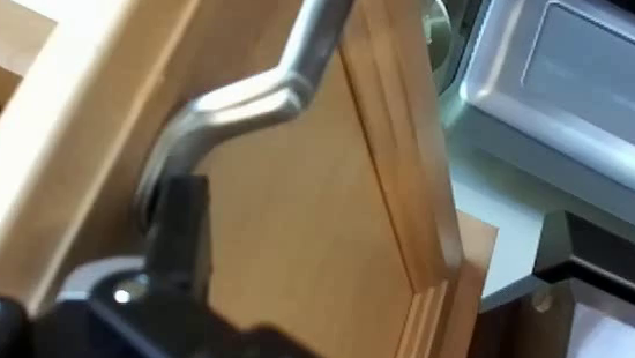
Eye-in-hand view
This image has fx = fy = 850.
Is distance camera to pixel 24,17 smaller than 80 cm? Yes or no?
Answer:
Yes.
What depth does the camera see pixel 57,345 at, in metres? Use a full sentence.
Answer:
Looking through the camera, pixel 57,345 is about 0.112 m away.
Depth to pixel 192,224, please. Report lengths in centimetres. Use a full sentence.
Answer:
Pixel 192,224 lies at roughly 13.7 cm from the camera.
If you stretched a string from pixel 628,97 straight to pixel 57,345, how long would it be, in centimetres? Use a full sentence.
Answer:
Measured point to point, pixel 628,97 and pixel 57,345 are 78.8 cm apart.
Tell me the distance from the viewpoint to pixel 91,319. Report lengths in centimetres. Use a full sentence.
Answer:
Looking through the camera, pixel 91,319 is about 11.1 cm away.
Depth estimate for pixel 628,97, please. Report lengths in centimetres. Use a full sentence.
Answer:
Seen from the camera, pixel 628,97 lies at a depth of 82.0 cm.
